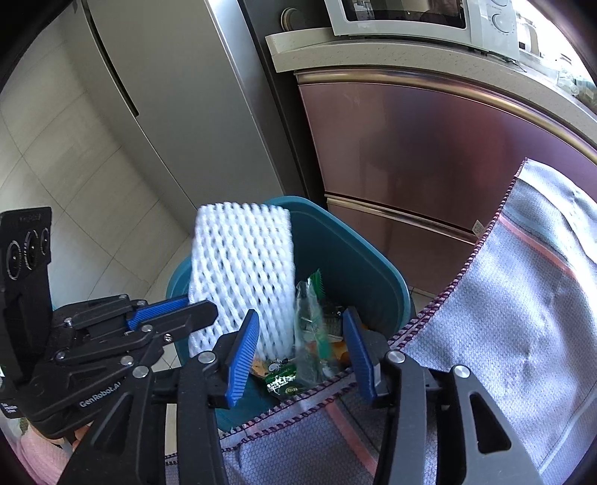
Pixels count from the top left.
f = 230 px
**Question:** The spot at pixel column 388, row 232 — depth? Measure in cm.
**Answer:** 58.7 cm

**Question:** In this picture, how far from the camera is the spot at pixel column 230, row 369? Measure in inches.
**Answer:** 2.9 in

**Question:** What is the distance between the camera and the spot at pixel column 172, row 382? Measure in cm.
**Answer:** 6.7 cm

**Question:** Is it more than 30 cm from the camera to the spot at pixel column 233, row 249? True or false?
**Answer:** false

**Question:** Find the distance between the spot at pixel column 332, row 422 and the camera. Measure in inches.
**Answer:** 3.1 in

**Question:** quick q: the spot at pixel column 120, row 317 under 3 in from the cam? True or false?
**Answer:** false

